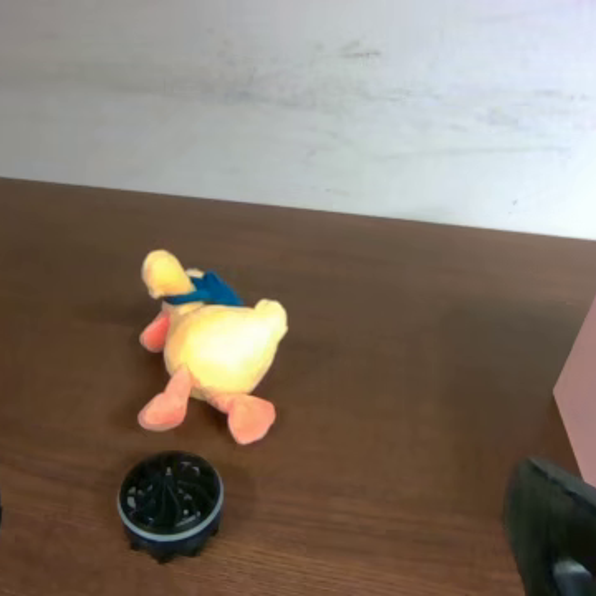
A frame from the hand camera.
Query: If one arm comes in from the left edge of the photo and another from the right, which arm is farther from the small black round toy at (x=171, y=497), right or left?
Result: right
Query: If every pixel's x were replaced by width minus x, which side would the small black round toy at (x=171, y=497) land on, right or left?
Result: right
